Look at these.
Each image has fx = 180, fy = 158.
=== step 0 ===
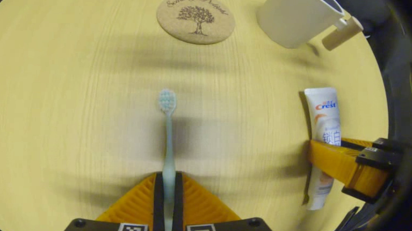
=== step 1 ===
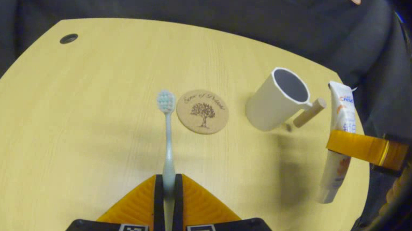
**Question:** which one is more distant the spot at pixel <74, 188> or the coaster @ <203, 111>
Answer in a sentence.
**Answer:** Of the two, the spot at pixel <74, 188> and the coaster @ <203, 111>, the farther is the coaster @ <203, 111>.

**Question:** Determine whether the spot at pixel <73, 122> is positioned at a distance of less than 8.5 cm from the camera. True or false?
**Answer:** false

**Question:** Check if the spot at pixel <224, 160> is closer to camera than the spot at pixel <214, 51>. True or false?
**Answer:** true

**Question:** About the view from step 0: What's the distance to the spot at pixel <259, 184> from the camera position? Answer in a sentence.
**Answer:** The spot at pixel <259, 184> is at a depth of 15 cm.

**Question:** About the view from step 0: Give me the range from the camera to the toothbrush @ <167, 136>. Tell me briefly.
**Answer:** The camera is separated from the toothbrush @ <167, 136> by 13 cm.

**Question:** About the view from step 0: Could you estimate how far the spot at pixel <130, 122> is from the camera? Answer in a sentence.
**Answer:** From where the picture was taken, the spot at pixel <130, 122> is about 13 cm away.

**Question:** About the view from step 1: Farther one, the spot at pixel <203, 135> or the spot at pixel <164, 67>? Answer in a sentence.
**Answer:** As for the spot at pixel <203, 135> and the spot at pixel <164, 67>, the farther away is the spot at pixel <164, 67>.

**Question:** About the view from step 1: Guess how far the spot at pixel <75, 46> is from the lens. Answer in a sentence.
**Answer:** The estimated depth of the spot at pixel <75, 46> from the camera is 25 cm.

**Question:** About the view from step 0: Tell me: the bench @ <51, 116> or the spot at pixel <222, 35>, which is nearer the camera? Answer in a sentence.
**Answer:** Comparing the bench @ <51, 116> and the spot at pixel <222, 35>, the smaller distance from the camera belongs to the bench @ <51, 116>.

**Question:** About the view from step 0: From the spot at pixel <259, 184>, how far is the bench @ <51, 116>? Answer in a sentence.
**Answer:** The real-world distance between the spot at pixel <259, 184> and the bench @ <51, 116> is approximately 21 cm.

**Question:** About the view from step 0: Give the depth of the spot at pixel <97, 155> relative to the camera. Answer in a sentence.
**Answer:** The spot at pixel <97, 155> lies at roughly 12 cm from the camera.

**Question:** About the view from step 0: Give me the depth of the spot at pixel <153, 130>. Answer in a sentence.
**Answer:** The picture puts the spot at pixel <153, 130> at a depth of 13 cm.

